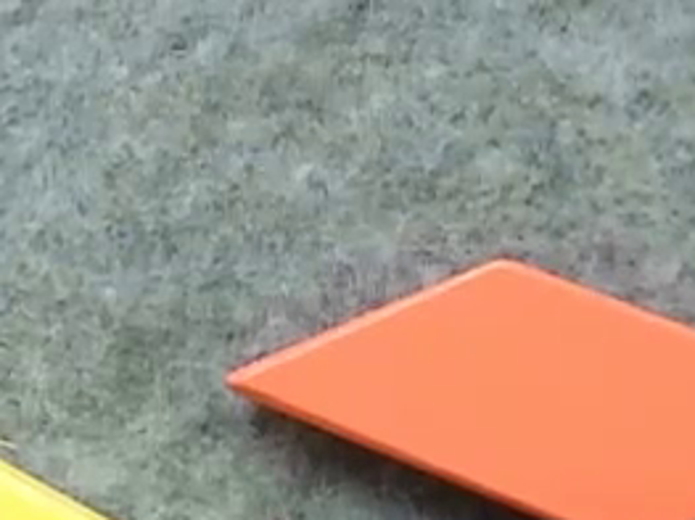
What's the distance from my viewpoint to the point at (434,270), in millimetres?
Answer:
140
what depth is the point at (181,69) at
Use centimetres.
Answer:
15.0
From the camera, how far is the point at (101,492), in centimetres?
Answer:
13.9
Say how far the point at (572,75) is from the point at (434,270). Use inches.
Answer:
1.1
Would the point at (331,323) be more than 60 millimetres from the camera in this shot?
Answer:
Yes.
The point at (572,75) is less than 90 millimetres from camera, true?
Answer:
No.
